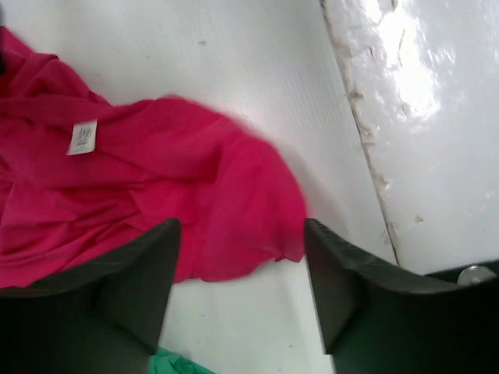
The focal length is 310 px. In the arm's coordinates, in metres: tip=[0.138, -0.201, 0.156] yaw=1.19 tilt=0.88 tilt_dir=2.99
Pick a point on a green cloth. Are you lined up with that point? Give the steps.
Green cloth: pixel (167, 362)
Going straight down, the gripper lands at: (277, 205)
Gap right in the image ≈ -0.117 m
Gap up in the image ≈ -0.161 m
Image right, in the arm's axes = (cos(yaw), sin(yaw)) = (cos(1.19), sin(1.19)) = (0.372, 0.928)
Image up, in the arm's axes = (-sin(yaw), cos(yaw)) = (-0.928, 0.372)
Move = gap right * image right + gap up * image up = -0.117 * (0.372, 0.928) + (-0.161) * (-0.928, 0.372) = (0.106, -0.168) m
Goal = tip + move = (0.138, -0.201) + (0.106, -0.168) = (0.244, -0.369) m
Length of the move = sqrt(0.106^2 + (-0.168)^2) = 0.199 m
Lined up (within 0.02 m)? 0.199 >= 0.02, so no
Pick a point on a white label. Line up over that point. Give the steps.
White label: pixel (83, 132)
Going straight down, the gripper lands at: (277, 205)
Gap right in the image ≈ -0.197 m
Gap up in the image ≈ 0.071 m
Image right, in the arm's axes = (cos(yaw), sin(yaw)) = (cos(1.19), sin(1.19)) = (0.372, 0.928)
Image up, in the arm's axes = (-sin(yaw), cos(yaw)) = (-0.928, 0.372)
Move = gap right * image right + gap up * image up = -0.197 * (0.372, 0.928) + 0.071 * (-0.928, 0.372) = (-0.139, -0.156) m
Goal = tip + move = (0.138, -0.201) + (-0.139, -0.156) = (-0.001, -0.357) m
Length of the move = sqrt((-0.139)^2 + (-0.156)^2) = 0.209 m
Lined up to begin with (within 0.02 m)? 0.209 >= 0.02, so no
